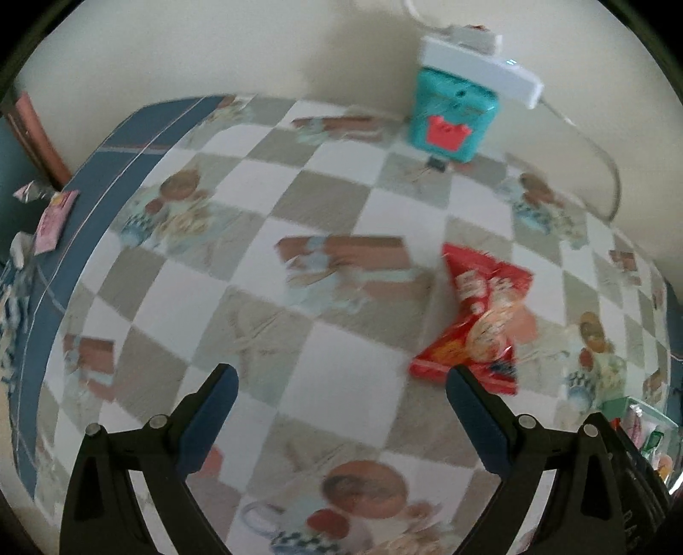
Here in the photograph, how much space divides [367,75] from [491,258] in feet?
0.848

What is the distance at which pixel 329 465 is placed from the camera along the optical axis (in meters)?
0.128

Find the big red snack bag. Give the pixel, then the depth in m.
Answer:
(474,315), 0.122 m

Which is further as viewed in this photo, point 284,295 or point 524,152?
point 524,152

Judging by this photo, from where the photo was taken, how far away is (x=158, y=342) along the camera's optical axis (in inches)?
5.96

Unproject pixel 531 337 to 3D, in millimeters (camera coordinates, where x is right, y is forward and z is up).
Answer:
(146, 160, -33)

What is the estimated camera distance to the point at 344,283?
0.566 ft

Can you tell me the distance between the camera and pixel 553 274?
0.182 m

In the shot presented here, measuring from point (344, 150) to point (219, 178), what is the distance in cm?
12.4

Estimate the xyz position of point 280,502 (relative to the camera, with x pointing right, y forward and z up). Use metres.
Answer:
(-0.036, 0.117, -0.125)

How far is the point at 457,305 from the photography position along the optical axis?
0.169 m

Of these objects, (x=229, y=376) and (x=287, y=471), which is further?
(x=287, y=471)

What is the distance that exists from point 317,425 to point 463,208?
20.5cm

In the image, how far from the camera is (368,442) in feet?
0.441

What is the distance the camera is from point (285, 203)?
0.651 feet

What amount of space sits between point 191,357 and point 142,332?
0.052 meters

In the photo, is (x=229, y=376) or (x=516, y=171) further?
(x=516, y=171)

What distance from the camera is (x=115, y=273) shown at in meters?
0.171
